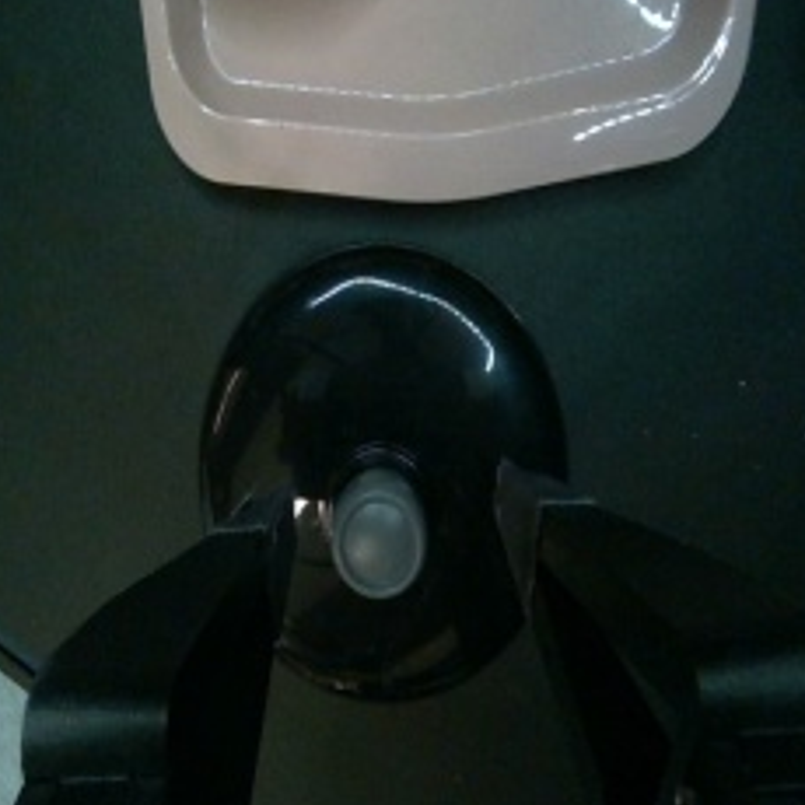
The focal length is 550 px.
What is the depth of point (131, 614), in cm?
8.4
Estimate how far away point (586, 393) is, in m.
0.174
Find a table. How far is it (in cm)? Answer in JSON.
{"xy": [61, 341], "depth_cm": 18.1}
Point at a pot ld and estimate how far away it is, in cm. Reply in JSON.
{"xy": [376, 463], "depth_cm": 16.2}
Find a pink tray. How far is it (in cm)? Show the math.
Position in the image: (446, 96)
Edge pixels: (152, 96), (733, 96)
Size in the image = 733 - 152 = 581 px
Real size ≈ 15.7 cm
Distance from the camera = focal length * real size / size in the image = 550 * 15.7 / 581 = 14.9 cm
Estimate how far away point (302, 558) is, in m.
0.172
